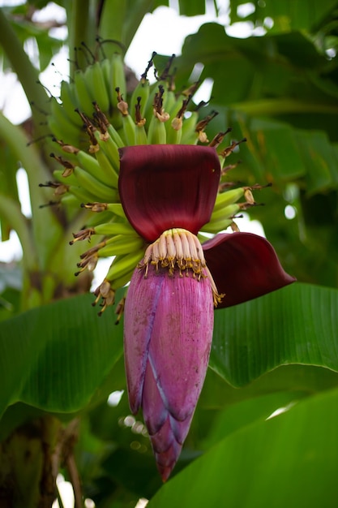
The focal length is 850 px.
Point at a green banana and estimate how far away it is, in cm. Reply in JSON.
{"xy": [117, 78], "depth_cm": 116.5}
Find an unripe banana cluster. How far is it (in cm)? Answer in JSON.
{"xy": [100, 158], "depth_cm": 100.2}
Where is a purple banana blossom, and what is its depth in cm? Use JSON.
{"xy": [180, 284], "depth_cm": 85.6}
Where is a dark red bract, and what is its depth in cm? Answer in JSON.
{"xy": [168, 187], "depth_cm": 90.4}
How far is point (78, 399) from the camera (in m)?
1.079
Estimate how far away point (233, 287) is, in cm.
97.3
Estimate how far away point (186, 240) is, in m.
0.903
